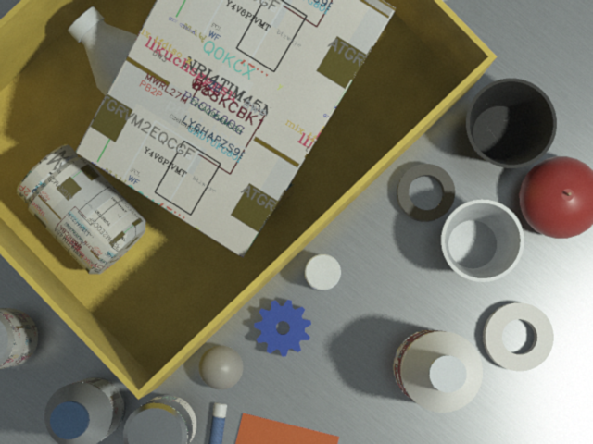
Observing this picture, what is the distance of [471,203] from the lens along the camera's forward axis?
1366mm

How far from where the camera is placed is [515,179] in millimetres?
1448

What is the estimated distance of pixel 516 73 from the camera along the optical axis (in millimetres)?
1453

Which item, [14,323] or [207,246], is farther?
[207,246]

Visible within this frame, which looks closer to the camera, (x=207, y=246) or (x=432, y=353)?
(x=432, y=353)

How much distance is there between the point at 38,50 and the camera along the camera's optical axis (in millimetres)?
1433

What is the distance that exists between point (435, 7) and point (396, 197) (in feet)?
0.69

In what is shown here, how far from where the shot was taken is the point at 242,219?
1.31 m

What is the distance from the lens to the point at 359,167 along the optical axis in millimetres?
1445

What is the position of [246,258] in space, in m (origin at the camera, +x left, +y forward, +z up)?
(0.045, 1.440, -0.033)

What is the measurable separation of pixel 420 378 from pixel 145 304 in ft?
0.91

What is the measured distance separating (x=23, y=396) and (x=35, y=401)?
1.2 cm

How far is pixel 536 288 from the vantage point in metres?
1.44

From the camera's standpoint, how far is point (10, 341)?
1306 mm

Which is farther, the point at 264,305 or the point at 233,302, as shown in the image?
the point at 264,305

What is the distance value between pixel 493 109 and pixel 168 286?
338 millimetres

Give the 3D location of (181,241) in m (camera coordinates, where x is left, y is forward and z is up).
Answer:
(0.105, 1.440, -0.018)

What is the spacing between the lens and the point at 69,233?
1378mm

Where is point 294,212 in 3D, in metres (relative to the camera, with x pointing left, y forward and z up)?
(0.002, 1.442, 0.009)

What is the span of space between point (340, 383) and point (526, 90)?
0.31 m

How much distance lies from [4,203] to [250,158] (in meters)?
0.28
